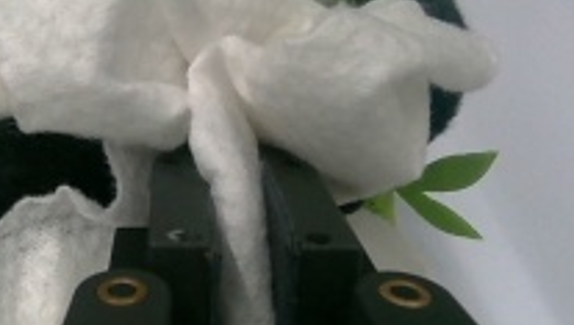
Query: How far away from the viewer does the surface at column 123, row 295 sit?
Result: 7.0 cm
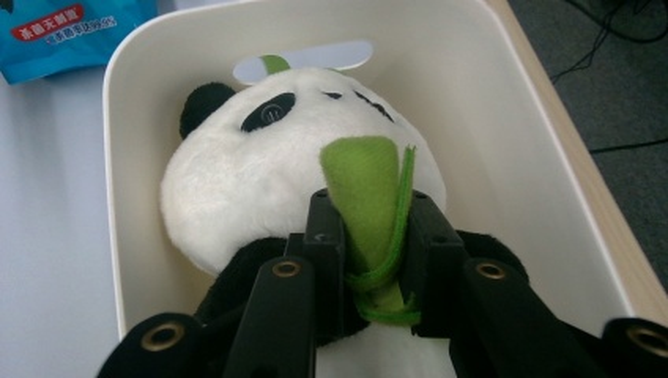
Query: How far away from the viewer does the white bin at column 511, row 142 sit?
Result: 17.1 cm
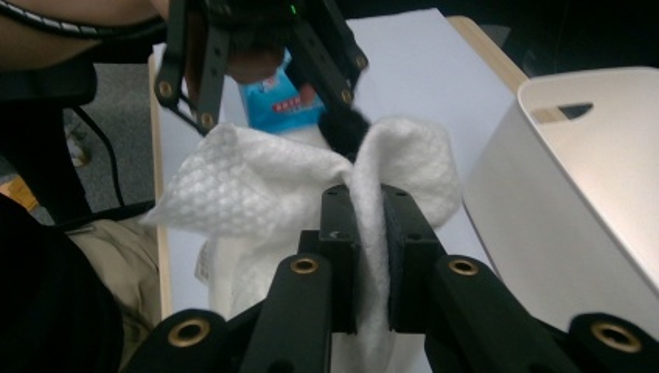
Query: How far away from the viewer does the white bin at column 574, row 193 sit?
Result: 23.0 cm
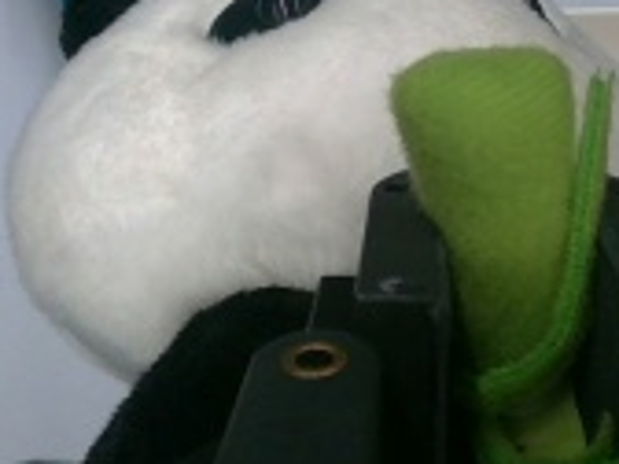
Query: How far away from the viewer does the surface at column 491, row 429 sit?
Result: 9.1 cm
